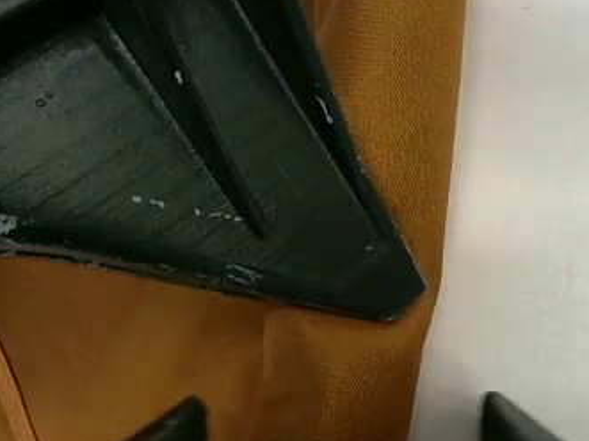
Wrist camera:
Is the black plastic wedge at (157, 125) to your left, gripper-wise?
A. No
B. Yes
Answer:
B
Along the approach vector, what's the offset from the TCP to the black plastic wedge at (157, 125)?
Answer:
1.4 centimeters.
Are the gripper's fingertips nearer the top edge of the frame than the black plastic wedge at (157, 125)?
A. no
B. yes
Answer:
A
